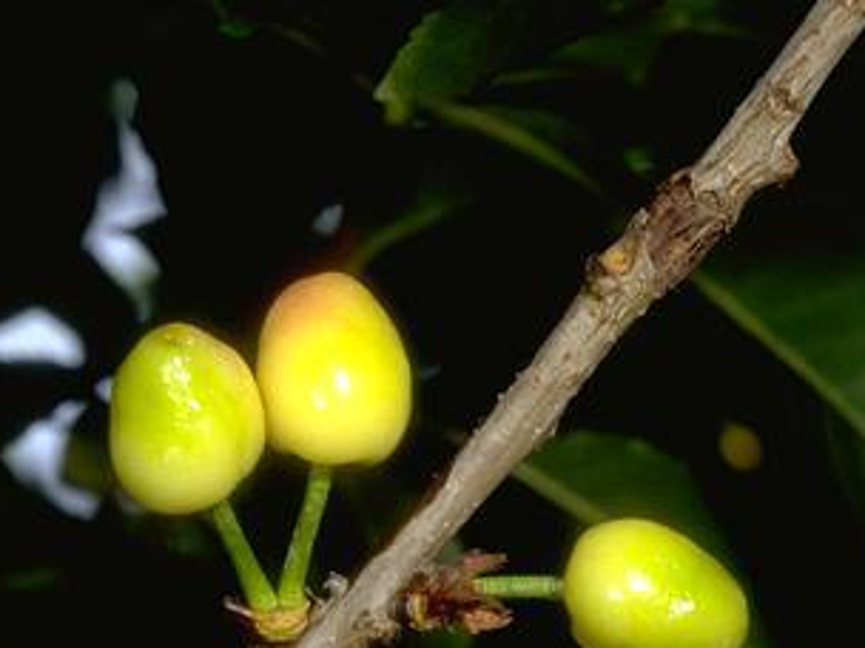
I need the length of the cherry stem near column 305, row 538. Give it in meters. Maybe 0.014 m.
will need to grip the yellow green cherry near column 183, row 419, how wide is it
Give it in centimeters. That'd be about 1.4 cm.
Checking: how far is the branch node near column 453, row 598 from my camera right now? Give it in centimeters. 23.0 cm or so.
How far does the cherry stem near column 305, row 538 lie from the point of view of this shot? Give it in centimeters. It's roughly 23.5 cm from the lens.
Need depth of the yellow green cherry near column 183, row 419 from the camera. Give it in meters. I'd say 0.228 m.
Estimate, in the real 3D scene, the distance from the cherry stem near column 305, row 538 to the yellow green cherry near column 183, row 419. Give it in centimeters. ~1.8 cm
